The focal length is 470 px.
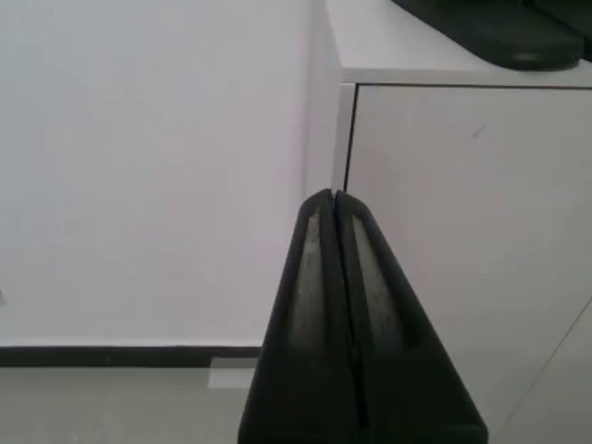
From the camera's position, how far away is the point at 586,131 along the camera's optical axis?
31.7 centimetres

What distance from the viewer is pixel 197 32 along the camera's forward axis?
53.7cm

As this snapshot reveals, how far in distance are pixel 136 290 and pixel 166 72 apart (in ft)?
1.272

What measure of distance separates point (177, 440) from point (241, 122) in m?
0.587

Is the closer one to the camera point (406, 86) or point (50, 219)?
point (406, 86)

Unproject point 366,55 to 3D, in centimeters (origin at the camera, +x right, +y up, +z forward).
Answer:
(4.3, 10.2, 28.4)

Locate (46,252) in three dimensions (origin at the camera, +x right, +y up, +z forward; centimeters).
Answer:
(-39.3, -4.9, 72.4)

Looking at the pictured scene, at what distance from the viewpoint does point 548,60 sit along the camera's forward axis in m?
0.278

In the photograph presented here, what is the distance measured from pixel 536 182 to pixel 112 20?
471mm

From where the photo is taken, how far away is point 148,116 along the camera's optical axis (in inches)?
23.42

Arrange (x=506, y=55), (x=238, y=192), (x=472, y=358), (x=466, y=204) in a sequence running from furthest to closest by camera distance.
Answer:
(x=238, y=192) → (x=472, y=358) → (x=466, y=204) → (x=506, y=55)

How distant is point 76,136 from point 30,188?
11.6cm

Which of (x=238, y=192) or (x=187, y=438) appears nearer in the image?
(x=238, y=192)

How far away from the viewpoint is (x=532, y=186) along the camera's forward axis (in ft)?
1.134

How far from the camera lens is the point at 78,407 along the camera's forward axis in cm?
85.3

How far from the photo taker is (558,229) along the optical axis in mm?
375

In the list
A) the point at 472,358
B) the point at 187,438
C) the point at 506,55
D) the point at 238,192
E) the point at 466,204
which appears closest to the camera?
the point at 506,55

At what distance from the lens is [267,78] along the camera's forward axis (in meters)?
0.565

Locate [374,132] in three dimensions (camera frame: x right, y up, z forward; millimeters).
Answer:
(51, 59, 304)

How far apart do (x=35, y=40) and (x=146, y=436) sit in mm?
666

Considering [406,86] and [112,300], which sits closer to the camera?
[406,86]

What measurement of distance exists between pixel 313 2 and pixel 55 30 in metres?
0.296

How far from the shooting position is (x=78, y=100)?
1.895 ft
